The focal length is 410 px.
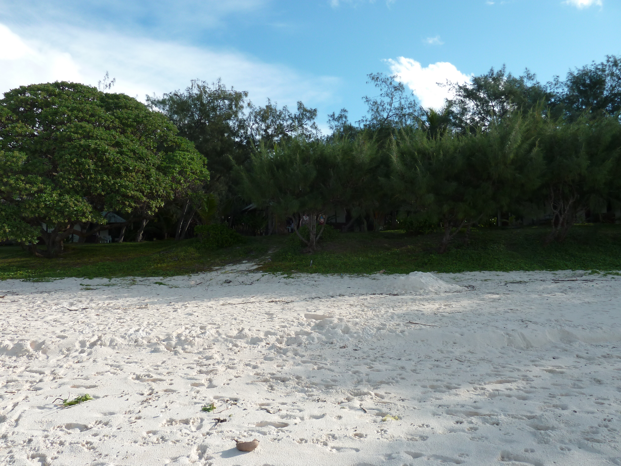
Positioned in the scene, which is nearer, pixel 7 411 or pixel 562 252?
pixel 7 411

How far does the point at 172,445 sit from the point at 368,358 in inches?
109

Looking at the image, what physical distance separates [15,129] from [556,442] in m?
18.2

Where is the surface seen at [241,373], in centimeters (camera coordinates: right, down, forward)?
(-82, 167, 489)

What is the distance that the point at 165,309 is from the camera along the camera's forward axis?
8.45 metres

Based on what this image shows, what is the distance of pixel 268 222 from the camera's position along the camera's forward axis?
24656 millimetres

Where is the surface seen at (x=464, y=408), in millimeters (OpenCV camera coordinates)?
(1411, 1599, 3764)

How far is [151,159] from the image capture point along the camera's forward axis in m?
17.0

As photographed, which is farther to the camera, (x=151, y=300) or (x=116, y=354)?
(x=151, y=300)

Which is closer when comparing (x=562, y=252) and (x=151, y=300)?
(x=151, y=300)

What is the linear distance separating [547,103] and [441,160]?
10399mm

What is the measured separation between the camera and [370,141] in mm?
16688

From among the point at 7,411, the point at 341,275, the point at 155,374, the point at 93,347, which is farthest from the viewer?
the point at 341,275

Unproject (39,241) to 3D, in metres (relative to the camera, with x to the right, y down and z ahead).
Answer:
(-16.52, 0.53, 25.14)

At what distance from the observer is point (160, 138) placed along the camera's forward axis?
1814cm

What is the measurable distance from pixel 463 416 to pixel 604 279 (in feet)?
29.8

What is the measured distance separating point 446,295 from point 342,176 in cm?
781

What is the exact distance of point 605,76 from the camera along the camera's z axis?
2014cm

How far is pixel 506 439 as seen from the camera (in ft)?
10.3

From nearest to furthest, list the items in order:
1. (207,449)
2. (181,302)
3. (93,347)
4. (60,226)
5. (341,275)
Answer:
(207,449) < (93,347) < (181,302) < (341,275) < (60,226)

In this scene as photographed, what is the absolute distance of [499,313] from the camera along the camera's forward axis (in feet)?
23.0

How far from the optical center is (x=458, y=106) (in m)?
21.4

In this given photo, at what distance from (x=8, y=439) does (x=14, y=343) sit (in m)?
3.05
